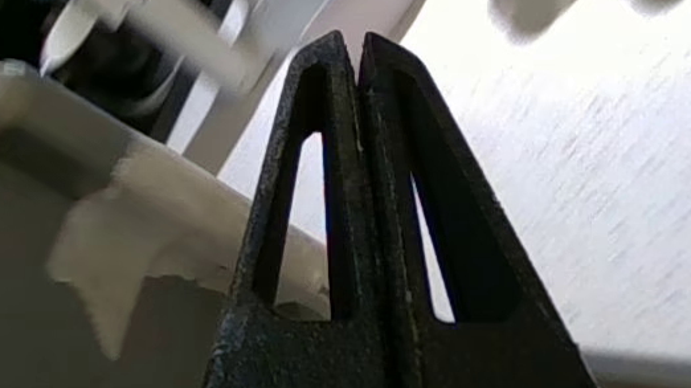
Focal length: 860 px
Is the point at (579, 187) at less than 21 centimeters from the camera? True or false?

false

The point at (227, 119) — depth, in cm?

It's 73.6 centimeters away.

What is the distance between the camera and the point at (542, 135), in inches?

Roughly 19.2 inches.

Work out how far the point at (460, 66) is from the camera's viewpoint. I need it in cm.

About 56.0 centimeters.

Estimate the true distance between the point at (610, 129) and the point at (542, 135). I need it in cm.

It's about 4.3 centimeters.

